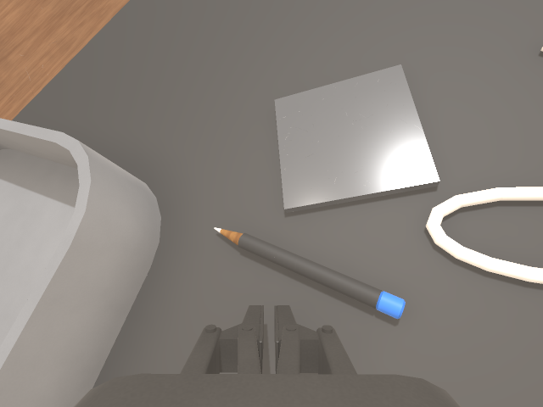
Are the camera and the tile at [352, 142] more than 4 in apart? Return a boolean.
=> True
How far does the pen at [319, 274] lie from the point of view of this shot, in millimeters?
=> 158 mm.
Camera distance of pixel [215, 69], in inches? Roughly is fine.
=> 10 in.
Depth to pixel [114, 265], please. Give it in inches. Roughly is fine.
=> 7 in.
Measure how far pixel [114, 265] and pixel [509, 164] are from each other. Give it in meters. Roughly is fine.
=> 0.23 m.
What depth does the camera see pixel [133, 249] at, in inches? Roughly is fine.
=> 7 in.
